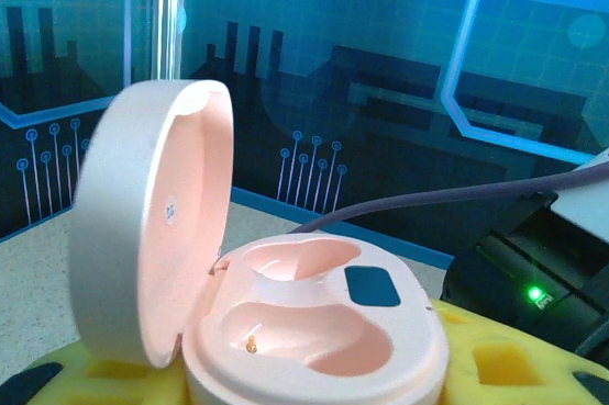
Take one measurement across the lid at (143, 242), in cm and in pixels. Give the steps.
True span ~ 4.4 cm
Edge pixels: (121, 360), (175, 80)
Span in pixels = sqrt((175 - 121)**2 + (360 - 80)**2) = 285 px
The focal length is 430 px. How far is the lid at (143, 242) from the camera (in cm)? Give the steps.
Distance = focal length * true span / span in pixels = 430 * 4.4 / 285 = 6.6 cm
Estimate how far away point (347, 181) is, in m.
0.752
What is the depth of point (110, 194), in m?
0.056
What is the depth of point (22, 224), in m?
0.619
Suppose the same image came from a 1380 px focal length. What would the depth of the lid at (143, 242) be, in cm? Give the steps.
Distance = focal length * true span / span in pixels = 1380 * 4.4 / 285 = 21.3 cm
